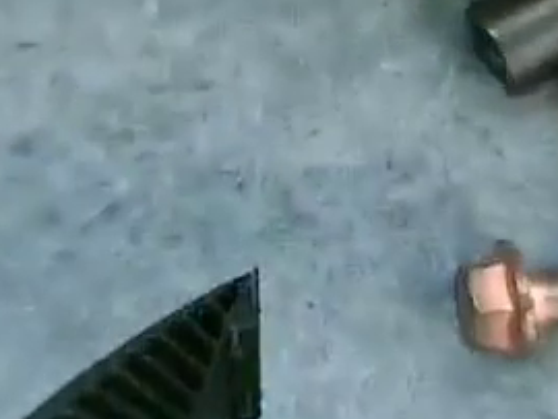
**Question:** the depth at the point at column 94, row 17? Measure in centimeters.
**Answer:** 16.3 centimeters

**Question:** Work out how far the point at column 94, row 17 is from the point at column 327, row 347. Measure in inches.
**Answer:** 2.8 inches

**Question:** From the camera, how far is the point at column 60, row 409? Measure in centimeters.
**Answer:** 10.0 centimeters

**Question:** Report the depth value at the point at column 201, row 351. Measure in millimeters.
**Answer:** 113 millimeters

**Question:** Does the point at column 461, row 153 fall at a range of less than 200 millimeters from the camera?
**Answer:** yes

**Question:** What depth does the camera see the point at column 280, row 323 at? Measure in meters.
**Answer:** 0.164 meters

